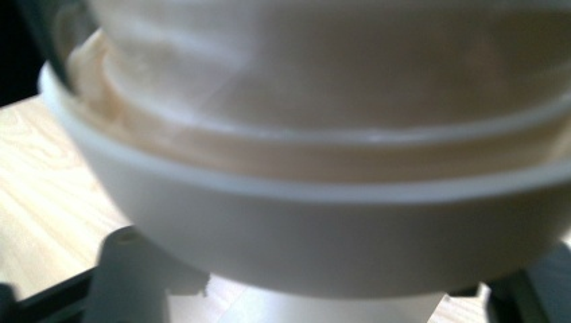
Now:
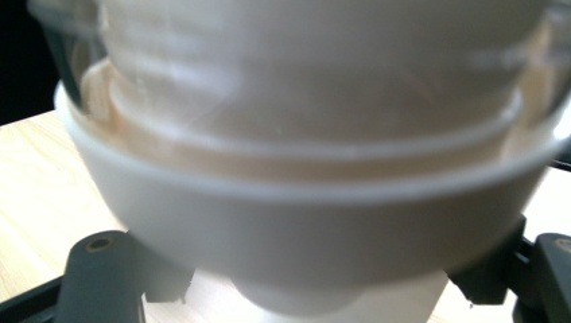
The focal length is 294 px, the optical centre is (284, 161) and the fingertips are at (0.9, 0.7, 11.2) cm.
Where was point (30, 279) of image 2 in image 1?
[47, 262]
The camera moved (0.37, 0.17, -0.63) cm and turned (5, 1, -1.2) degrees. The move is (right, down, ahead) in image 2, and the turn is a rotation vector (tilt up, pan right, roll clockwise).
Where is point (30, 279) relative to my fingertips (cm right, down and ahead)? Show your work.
Same point in image 1: (47, 262)
Lens distortion: small
Corrected for the turn = (47, 262) rotated by (-5, -1, 1.2) degrees = (28, 288)
Disparity in y = 288 - 279 = 9 px, too small to triangulate
Estimated depth ~ 23.1 cm
Right of the camera ~ -20.2 cm
Down from the camera ~ 9.4 cm
Offset = (right, down, depth) - fingertips = (-20.2, 9.4, 23.1) - (0.9, 0.7, 11.2) = (-21.1, 8.7, 11.9) cm
Between the fingers? no
